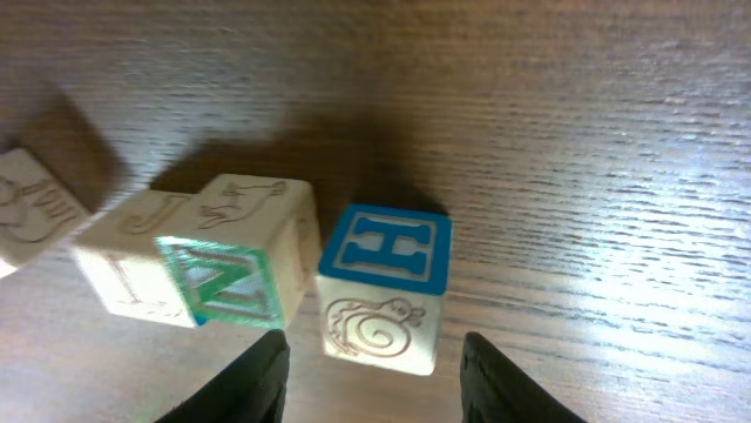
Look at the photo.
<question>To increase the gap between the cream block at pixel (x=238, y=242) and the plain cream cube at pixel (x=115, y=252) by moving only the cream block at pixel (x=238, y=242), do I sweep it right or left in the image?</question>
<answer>right</answer>
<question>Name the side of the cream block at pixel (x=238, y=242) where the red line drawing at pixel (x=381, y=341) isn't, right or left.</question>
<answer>left</answer>
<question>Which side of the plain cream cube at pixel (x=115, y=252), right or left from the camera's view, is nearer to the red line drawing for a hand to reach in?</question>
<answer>right</answer>
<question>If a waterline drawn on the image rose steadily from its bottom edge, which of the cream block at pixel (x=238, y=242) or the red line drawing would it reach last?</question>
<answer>the cream block</answer>
